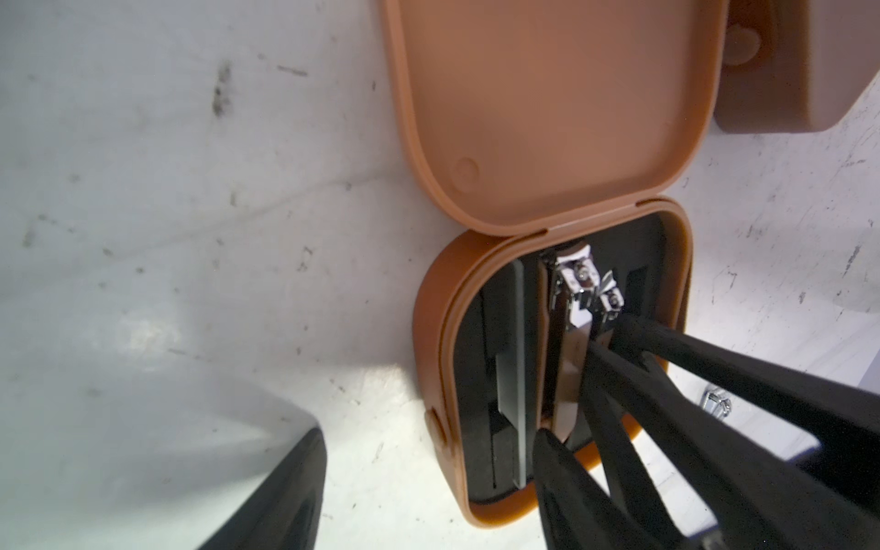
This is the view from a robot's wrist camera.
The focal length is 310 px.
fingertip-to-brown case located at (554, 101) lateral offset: Right by 3cm
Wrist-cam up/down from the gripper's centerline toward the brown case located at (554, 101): Up
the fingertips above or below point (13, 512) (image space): Above
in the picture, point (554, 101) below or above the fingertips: Above
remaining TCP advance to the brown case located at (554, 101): 3cm
